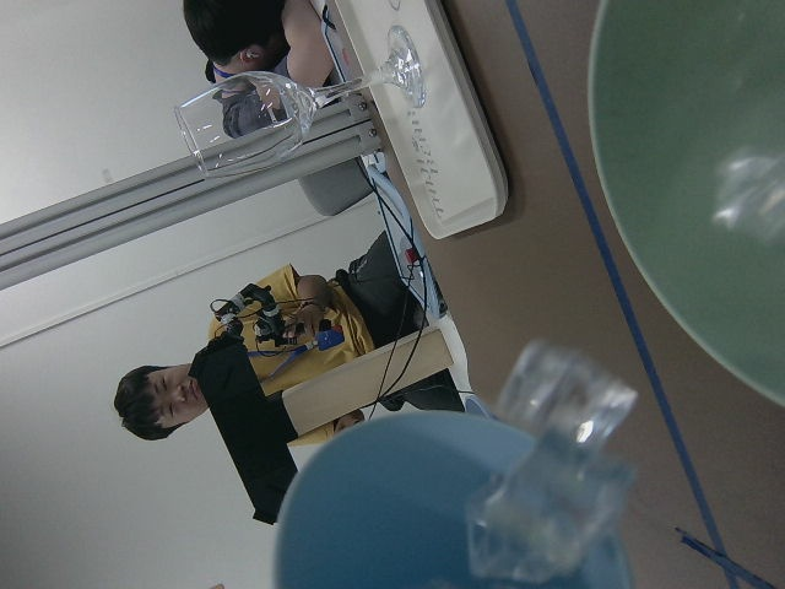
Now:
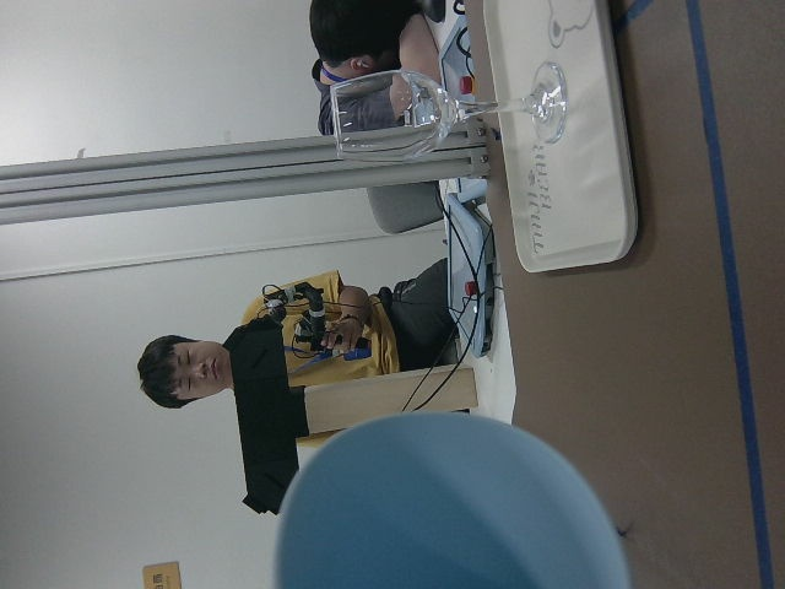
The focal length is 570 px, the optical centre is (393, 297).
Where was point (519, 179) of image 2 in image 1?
[406, 148]
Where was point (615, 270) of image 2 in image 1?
[503, 224]
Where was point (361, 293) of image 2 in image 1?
[318, 281]
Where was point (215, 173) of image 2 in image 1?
[103, 219]
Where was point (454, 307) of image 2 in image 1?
[404, 275]
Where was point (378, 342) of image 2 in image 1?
[348, 326]
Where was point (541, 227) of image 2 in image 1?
[436, 192]
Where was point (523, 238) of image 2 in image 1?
[424, 206]
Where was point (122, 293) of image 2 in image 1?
[86, 342]
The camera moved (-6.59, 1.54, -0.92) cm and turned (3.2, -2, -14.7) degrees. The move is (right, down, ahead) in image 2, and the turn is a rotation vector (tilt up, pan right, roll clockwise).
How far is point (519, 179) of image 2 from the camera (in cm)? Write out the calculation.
Match in image 1: (406, 148)
Lens distortion: small
Without the rotation = (406, 148) rotated by (-3.2, 2, 14.7) degrees = (458, 191)
Parallax in x = 458 - 519 = -61 px
Pixels from centre = 458 - 393 = 65 px
Depth = (focal length * move right - pixels from centre * move ahead) / parallax = (570 * (-6.59) - 65 * (-0.92)) / (-61) = (-3756.3 - (-59.8)) / (-61) = -3696.5 / (-61) = 60.6 cm
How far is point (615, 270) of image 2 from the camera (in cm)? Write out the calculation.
Match in image 1: (503, 224)
Lens distortion: small
Without the rotation = (503, 224) rotated by (-3.2, 2, 14.7) degrees = (534, 288)
Parallax in x = 534 - 615 = -81 px
Pixels from centre = 534 - 393 = 141 px
Depth = (focal length * move right - pixels from centre * move ahead) / parallax = (570 * (-6.59) - 141 * (-0.92)) / (-81) = (-3756.3 - (-129.72)) / (-81) = -3626.58 / (-81) = 44.8 cm
